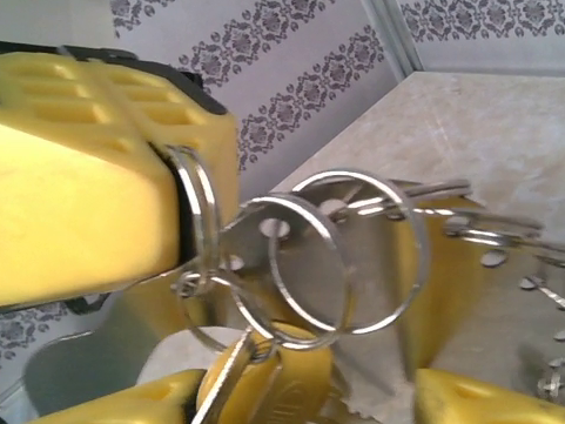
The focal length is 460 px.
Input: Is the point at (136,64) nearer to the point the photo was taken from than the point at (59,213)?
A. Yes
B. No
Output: B.
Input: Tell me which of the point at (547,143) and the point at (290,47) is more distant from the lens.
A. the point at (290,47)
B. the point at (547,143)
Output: A.
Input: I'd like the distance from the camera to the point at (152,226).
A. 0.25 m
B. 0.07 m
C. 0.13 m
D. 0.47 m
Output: B.
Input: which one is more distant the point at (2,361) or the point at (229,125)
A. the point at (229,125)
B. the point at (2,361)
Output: B.
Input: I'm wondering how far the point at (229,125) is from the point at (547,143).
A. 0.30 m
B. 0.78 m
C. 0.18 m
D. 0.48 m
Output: D.
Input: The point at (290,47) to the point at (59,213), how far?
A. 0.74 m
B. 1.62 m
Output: A.
